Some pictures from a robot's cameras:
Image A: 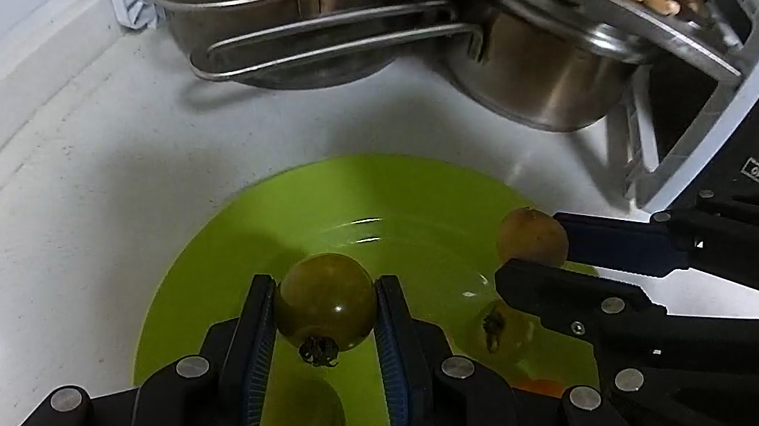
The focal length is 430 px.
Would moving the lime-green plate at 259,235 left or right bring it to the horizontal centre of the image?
right
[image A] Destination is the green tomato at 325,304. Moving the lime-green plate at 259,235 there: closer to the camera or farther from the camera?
closer
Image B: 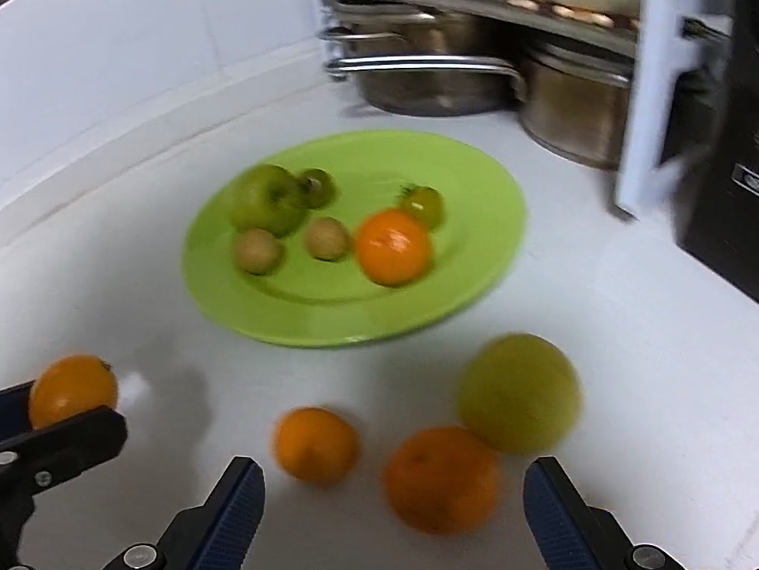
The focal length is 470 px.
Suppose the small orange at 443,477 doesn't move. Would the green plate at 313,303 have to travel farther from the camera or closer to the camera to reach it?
closer
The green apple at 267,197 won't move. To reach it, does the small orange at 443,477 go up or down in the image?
up
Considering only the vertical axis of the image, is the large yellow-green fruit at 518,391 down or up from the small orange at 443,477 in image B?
up
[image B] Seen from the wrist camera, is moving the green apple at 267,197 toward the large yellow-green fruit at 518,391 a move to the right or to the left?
right
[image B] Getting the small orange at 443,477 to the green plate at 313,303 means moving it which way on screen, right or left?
left
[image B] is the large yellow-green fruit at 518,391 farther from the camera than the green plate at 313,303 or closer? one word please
closer
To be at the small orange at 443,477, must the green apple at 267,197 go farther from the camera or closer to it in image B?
closer
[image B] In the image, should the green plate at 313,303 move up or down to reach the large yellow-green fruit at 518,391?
down
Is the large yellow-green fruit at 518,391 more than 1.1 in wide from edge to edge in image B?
yes
